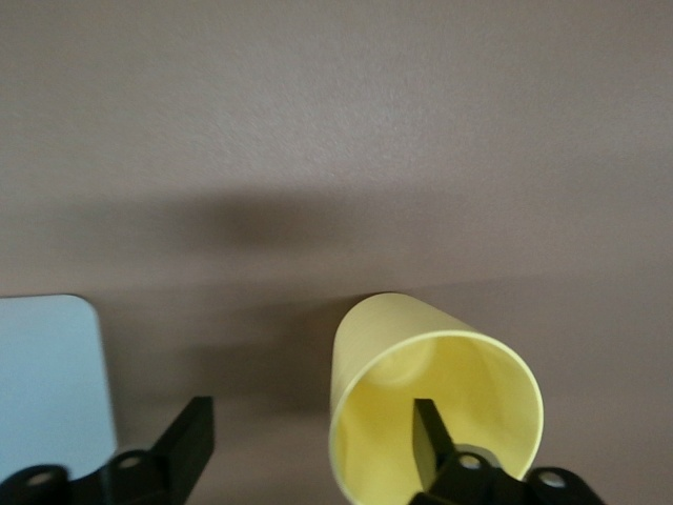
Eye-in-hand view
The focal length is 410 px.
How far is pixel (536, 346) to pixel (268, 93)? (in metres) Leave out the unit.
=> 0.203
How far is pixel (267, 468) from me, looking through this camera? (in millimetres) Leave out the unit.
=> 234
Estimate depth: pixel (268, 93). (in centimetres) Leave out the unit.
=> 19.2
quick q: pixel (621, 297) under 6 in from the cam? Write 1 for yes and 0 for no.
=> 0
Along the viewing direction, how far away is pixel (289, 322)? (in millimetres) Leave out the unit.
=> 220
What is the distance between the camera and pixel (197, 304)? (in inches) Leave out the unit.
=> 8.2
